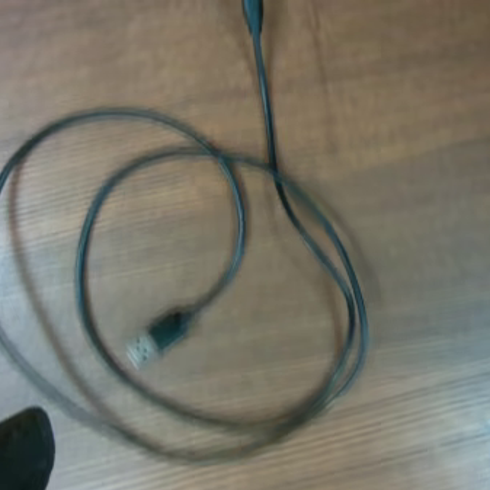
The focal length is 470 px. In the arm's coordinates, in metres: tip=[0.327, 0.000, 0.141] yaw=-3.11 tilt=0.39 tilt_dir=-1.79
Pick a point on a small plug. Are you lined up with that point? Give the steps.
Small plug: pixel (166, 332)
Where the gripper would land: (254, 310)
Gap right in the picture ≈ -0.045 m
Gap up in the picture ≈ -0.011 m
Picture right, in the arm's axes = (cos(yaw), sin(yaw)) = (cos(-3.11), sin(-3.11)) = (-1.000, -0.032)
Picture up, in the arm's axes = (-sin(yaw), cos(yaw)) = (0.032, -1.000)
Move = gap right × picture right + gap up × picture up = -0.045 × (-1.000, -0.032) + (-0.011) × (0.032, -1.000) = (0.045, 0.012) m
New position = tip + move = (0.327, 0.000) + (0.045, 0.012) = (0.372, 0.012) m
Length of the move = √(0.045² + 0.012²) = 0.047 m
Lined up (within 0.02 m)? 0.047 ≥ 0.02, so no
